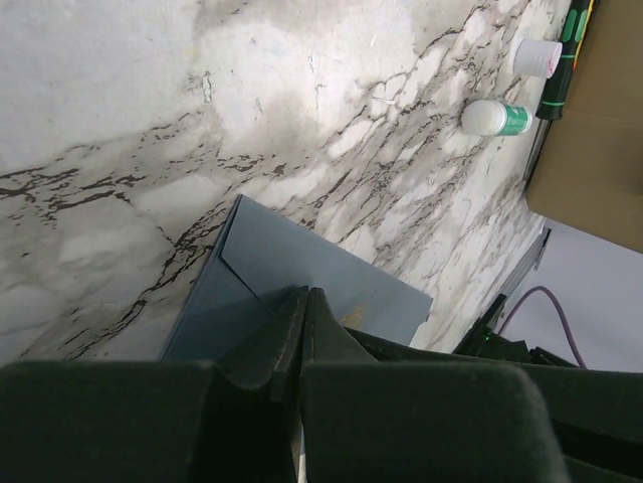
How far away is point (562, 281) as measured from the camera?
737 mm

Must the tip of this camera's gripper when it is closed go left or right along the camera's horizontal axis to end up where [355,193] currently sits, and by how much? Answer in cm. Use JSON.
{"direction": "right", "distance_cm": 1.9}

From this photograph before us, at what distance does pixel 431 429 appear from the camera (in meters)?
0.031

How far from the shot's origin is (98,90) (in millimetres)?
72

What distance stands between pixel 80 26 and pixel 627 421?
153mm

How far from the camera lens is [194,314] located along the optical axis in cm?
11.4

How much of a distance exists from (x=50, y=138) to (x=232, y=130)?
41 millimetres

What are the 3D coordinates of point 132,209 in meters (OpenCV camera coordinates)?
(-0.043, -0.008, 0.087)

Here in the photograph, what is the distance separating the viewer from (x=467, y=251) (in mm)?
332

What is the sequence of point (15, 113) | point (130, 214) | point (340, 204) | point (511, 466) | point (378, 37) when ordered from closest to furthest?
point (511, 466), point (15, 113), point (130, 214), point (378, 37), point (340, 204)

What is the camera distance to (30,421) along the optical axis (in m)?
0.031

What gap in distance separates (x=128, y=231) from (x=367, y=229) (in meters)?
0.109

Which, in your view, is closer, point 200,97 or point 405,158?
point 200,97

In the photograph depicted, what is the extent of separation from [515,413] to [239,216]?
0.092 metres

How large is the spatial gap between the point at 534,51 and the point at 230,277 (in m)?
0.229

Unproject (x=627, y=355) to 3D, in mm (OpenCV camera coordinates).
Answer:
(555, 200, 714)

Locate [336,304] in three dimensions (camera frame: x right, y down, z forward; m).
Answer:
(0.005, 0.026, 0.180)

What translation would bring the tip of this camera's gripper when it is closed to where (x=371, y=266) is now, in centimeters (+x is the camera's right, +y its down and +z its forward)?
(2.9, -0.9, 4.2)

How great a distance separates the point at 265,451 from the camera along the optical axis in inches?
2.30

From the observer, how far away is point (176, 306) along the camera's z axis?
107mm

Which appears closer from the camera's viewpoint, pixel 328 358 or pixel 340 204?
pixel 328 358

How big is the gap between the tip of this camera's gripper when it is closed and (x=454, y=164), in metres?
0.133

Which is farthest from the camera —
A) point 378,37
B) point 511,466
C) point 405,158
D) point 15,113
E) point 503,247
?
point 503,247

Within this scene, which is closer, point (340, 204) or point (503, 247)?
point (340, 204)

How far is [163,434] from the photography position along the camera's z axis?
3.0 cm

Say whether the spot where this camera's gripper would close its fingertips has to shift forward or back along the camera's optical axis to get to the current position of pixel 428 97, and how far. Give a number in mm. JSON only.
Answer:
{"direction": "forward", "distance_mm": 24}
